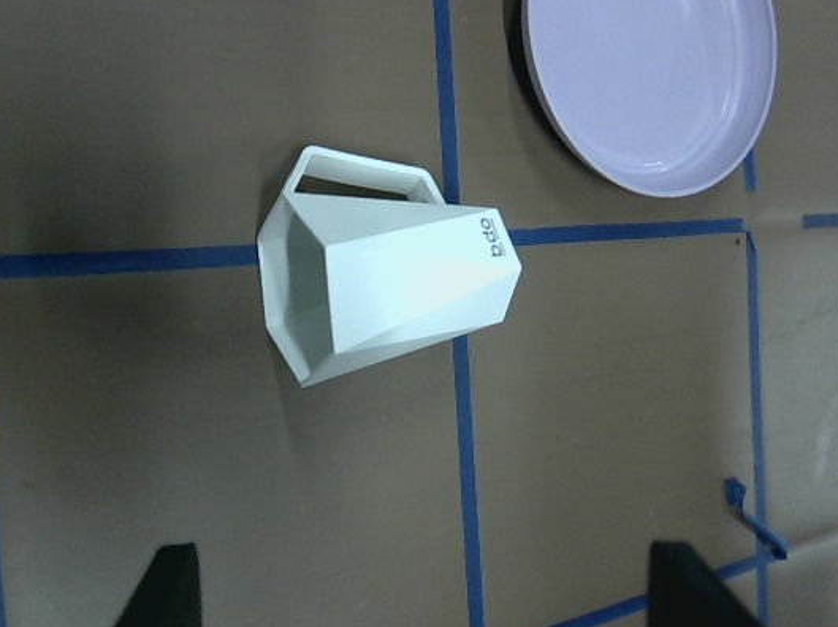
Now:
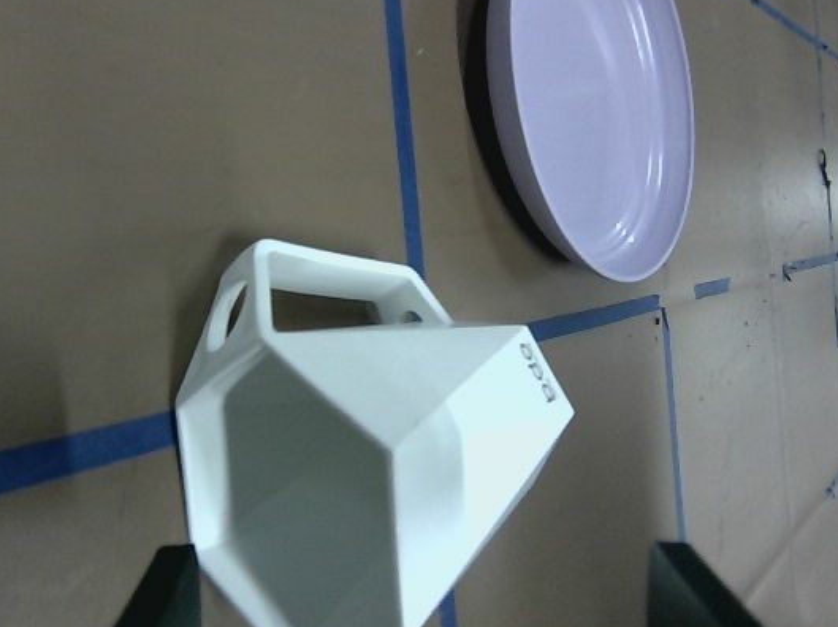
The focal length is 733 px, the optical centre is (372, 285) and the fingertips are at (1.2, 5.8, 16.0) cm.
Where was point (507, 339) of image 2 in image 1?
[468, 213]
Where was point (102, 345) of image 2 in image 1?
[215, 202]
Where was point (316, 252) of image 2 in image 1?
[350, 156]
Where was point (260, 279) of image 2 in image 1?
[299, 167]
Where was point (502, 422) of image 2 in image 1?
[437, 257]
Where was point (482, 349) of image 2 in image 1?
[441, 216]
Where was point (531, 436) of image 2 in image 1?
[467, 273]
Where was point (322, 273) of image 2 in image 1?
[357, 170]
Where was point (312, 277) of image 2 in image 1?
[352, 173]
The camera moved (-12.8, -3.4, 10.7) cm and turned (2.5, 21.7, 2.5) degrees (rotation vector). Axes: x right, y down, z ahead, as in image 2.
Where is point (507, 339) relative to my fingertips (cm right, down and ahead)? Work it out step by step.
In image 1: (468, 213)
Lens distortion: small
Without the rotation = (468, 213) rotated by (-2.5, -21.7, -2.5) degrees = (184, 246)
Shift in x = 184 − 507 = -323 px
Pixels from centre = 184 − 372 = -188 px
Depth = (focal length × move right − pixels from centre × move ahead) ÷ shift = (733 × (-12.8) − (-188) × 10.7) ÷ (-323) = (-9382.4 − (-2011.6)) ÷ (-323) = -7370.8 ÷ (-323) = 22.8 cm
Right of the camera = (x − centre x) × depth ÷ focal length = (507 − 372) × 22.8 ÷ 733 = 4.2 cm
Down from the camera = (y − centre y) × depth ÷ focal length = (339 − 285) × 22.8 ÷ 733 = 1.7 cm
Offset = (right, down, depth) − fingertips = (4.2, 1.7, 22.8) − (1.2, 5.8, 16.0) = (3.0, -4.1, 6.8) cm
Would closing now pinch that exact spot? no
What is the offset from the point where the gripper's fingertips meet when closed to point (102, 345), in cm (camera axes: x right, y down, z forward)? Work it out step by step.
In image 1: (215, 202)
Lens distortion: small
Without the rotation = (215, 202) rotated by (-2.5, -21.7, -2.5) degrees = (-121, 238)
Shift in x = -121 − 102 = -223 px
Pixels from centre = -121 − 372 = -493 px
Depth = (focal length × move right − pixels from centre × move ahead) ÷ shift = (733 × (-12.8) − (-493) × 10.7) ÷ (-223) = (-9382.4 − (-5275.1)) ÷ (-223) = -4107.3 ÷ (-223) = 18.4 cm
Right of the camera = (x − centre x) × depth ÷ focal length = (102 − 372) × 18.4 ÷ 733 = -6.8 cm
Down from the camera = (y − centre y) × depth ÷ focal length = (345 − 285) × 18.4 ÷ 733 = 1.5 cm
Offset = (right, down, depth) − fingertips = (-6.8, 1.5, 18.4) − (1.2, 5.8, 16.0) = (-8.0, -4.3, 2.4) cm
Would closing now pinch that exact spot? no
